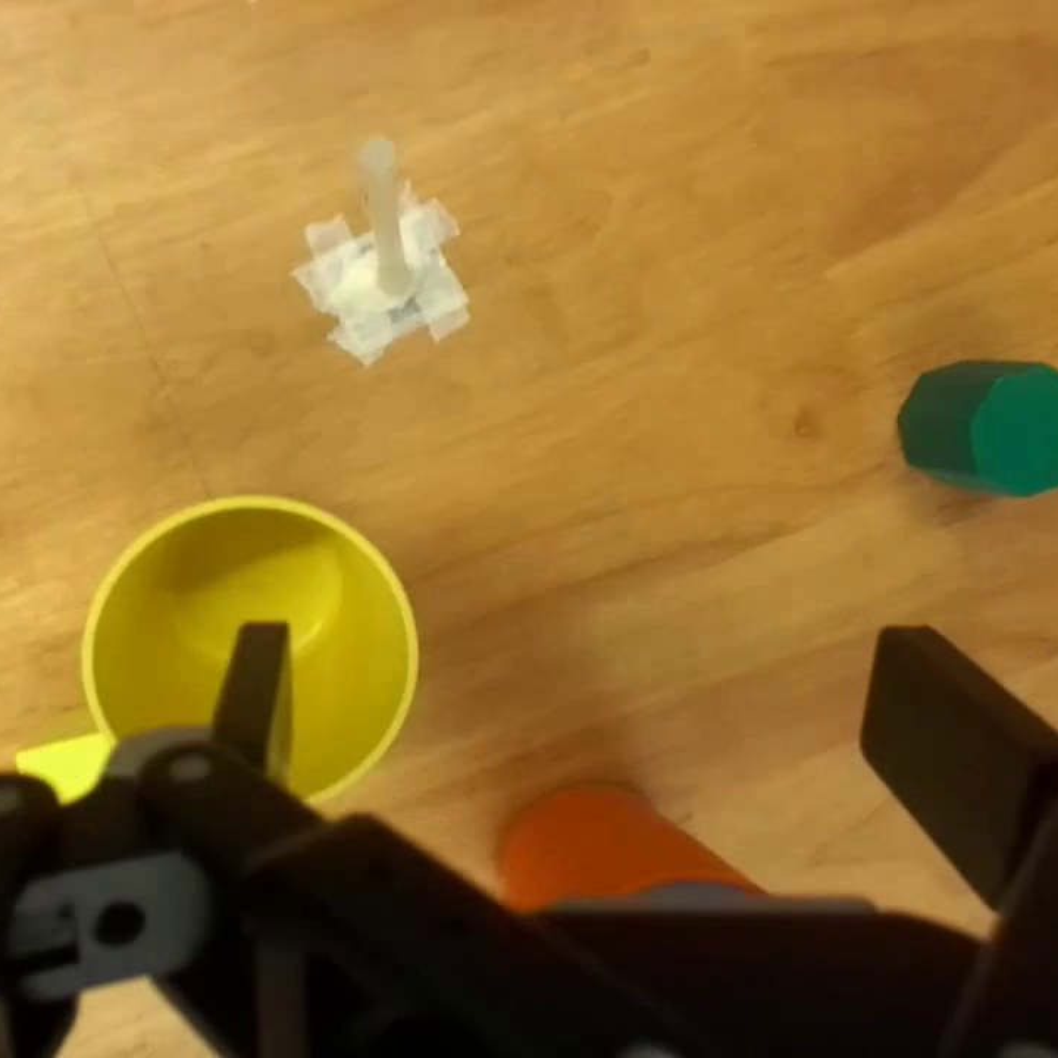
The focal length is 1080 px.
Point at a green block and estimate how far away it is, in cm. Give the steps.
Pixel: (998, 423)
Endpoints: (995, 493), (1001, 361)
Size in pixels = sqrt((1001 - 995)^2 + (493 - 361)^2) = 132 px
Real size: about 3.8 cm
Depth = focal length * real size / size in pixels = 1080 * 3.8 / 132 = 31.1 cm
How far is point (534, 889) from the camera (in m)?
0.30
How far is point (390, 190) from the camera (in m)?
0.24
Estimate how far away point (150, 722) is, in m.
0.27
